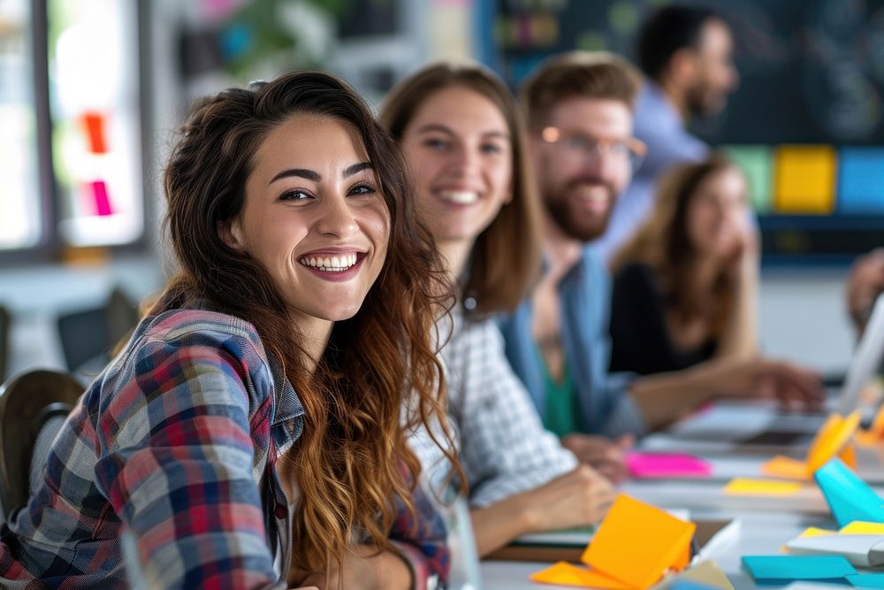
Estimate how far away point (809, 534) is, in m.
1.773
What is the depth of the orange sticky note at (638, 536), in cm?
169.1
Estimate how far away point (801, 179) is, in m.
4.774
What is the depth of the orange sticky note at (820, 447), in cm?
206.2
